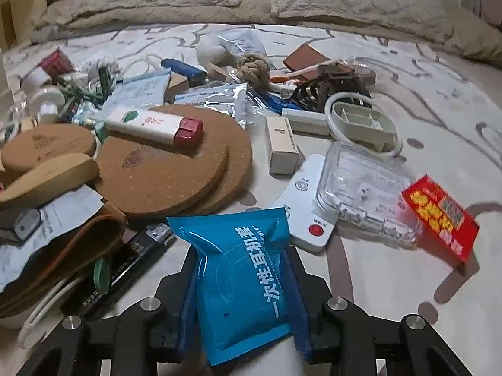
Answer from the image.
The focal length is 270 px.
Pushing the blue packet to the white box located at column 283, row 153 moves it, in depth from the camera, farther
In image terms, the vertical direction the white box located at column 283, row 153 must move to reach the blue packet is down.
